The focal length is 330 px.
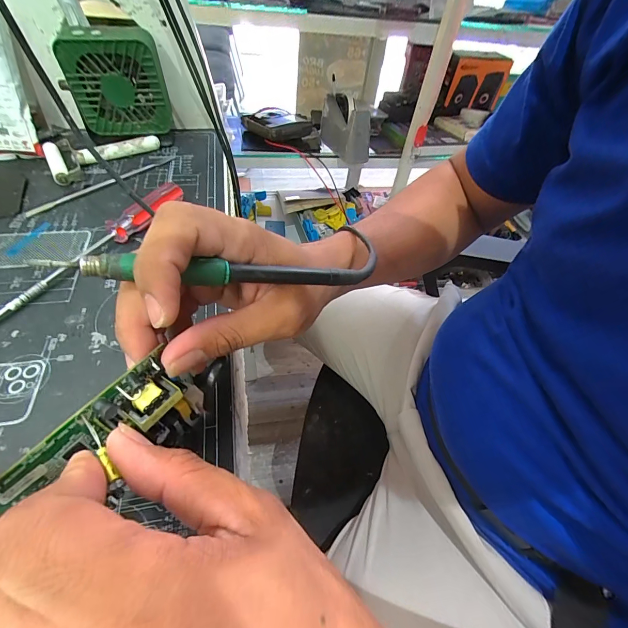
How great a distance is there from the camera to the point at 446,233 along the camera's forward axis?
1.096 feet

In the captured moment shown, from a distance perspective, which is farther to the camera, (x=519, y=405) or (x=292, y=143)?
(x=292, y=143)

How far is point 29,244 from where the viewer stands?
0.30m

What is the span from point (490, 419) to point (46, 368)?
1.067 ft

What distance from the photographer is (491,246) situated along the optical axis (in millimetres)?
510

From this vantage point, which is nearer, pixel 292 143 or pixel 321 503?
pixel 321 503

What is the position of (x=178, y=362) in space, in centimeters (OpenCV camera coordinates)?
(-6.6, 2.4, 16.3)

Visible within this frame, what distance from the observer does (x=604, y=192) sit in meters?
0.18

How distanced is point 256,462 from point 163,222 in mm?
932

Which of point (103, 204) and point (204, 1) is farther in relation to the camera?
point (204, 1)

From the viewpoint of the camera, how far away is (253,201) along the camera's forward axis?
1007mm

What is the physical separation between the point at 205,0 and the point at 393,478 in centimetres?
82.1

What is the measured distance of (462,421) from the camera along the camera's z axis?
0.893 ft

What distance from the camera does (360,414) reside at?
529 millimetres

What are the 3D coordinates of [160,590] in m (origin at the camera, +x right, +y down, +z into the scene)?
(-0.038, 0.069, 0.083)

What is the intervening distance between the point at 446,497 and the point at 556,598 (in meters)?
0.10

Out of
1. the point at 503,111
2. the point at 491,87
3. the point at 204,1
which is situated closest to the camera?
the point at 503,111

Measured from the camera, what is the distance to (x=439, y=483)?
1.055ft

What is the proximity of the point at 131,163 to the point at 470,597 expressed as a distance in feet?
1.88

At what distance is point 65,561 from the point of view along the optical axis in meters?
0.08

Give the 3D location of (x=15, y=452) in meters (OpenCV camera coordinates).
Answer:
(-0.179, 0.083, 0.201)

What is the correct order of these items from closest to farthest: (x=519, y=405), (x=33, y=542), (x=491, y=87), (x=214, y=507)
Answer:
(x=33, y=542)
(x=214, y=507)
(x=519, y=405)
(x=491, y=87)

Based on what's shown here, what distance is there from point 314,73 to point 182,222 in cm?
102.9
